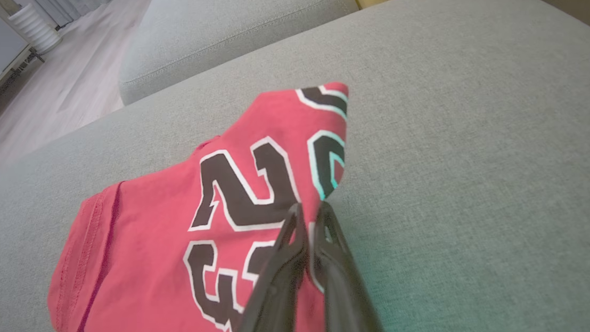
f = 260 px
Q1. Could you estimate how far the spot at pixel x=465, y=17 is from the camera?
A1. It's roughly 0.292 metres from the lens.

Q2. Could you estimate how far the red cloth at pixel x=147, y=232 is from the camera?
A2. It's roughly 0.185 metres from the lens.

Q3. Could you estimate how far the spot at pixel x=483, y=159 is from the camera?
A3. It's roughly 0.175 metres from the lens.

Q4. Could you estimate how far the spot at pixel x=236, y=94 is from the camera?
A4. It's roughly 0.313 metres from the lens.

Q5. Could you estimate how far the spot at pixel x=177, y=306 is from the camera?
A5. It's roughly 0.146 metres from the lens.

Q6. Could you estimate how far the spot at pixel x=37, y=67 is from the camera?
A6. It's roughly 2.511 metres from the lens.

